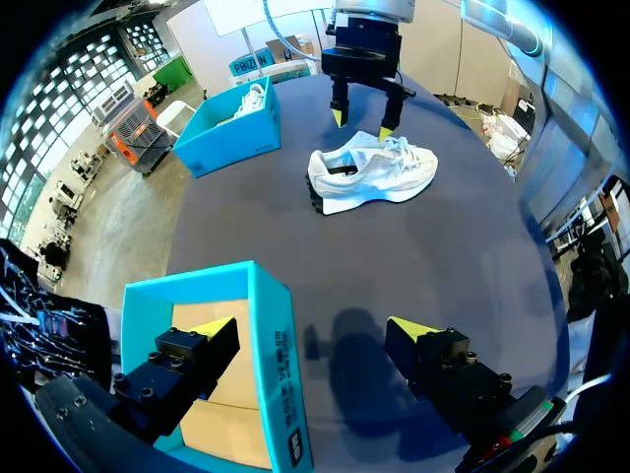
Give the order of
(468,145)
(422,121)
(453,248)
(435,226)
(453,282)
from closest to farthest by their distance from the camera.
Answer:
(453,282), (453,248), (435,226), (468,145), (422,121)

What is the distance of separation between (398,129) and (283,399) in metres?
0.670

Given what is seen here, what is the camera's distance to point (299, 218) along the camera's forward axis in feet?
1.401

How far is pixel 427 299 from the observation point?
30.3 centimetres

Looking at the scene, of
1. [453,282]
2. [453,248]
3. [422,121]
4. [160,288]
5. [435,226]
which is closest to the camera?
[160,288]

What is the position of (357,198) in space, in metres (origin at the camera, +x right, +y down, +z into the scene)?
(0.087, -0.083, 0.391)

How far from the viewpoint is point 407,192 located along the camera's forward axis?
38.0 centimetres

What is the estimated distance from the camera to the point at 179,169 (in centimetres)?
213.0

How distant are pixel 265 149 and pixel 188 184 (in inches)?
11.32

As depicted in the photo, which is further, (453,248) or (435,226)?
(435,226)

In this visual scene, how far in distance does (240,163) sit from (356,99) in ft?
1.590

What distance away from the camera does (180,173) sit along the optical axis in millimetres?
2076

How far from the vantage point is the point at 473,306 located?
0.898ft

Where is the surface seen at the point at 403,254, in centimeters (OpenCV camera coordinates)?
(16.1, 2.4, 34.8)

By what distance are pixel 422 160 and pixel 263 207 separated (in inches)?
14.22

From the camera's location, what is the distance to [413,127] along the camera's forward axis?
50.4 cm

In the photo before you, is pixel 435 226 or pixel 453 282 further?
pixel 435 226

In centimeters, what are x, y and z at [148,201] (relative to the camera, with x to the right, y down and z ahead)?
(-213.3, -51.6, 203.4)

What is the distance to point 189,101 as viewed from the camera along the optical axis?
3427 mm

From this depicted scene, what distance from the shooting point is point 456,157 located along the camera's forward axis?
42.7 cm

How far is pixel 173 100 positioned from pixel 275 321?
7.063 meters

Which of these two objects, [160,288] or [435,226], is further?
[435,226]

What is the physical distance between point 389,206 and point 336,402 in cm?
37.4
